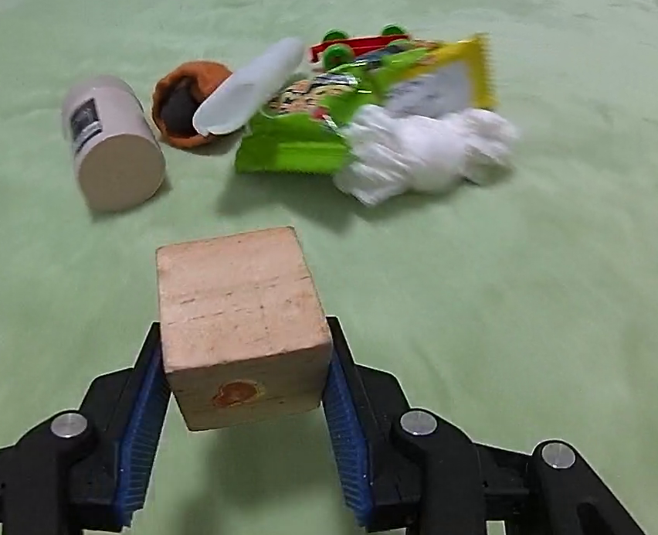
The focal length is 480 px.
Does the camera see the spot at 241,23 at a greater distance than the spot at 356,401? Answer yes or no. Answer: Yes
Give me the depth of the spot at 297,455. In millimeters, please. Use a full sentence. Answer: From the lens, the spot at 297,455 is about 151 mm away.
Give the depth of the spot at 479,247 relative to the camera. In millimeters, please. Use a full sentence. Answer: Relative to the camera, the spot at 479,247 sits at a depth of 194 mm.
For this photo, is the spot at 100,304 or the spot at 242,186 closer to the camera? Use a full sentence. Answer: Of the spot at 100,304 and the spot at 242,186, the one in front from the camera's view is the spot at 100,304.
How far back from the lens is the spot at 574,19 (millimeters)? Use a full sentence. Answer: The camera's distance to the spot at 574,19 comes out to 317 mm.
